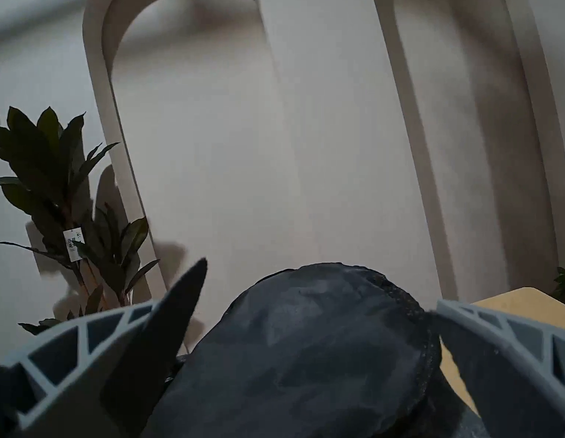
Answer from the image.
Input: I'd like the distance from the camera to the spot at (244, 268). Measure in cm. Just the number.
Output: 181.4
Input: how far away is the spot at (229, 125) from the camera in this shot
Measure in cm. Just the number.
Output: 172.3
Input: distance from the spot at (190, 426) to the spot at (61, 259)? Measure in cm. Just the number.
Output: 155.3
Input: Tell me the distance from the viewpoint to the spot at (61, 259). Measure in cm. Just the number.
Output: 148.6
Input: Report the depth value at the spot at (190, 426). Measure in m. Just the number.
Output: 0.201
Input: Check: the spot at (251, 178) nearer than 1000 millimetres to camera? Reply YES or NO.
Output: NO
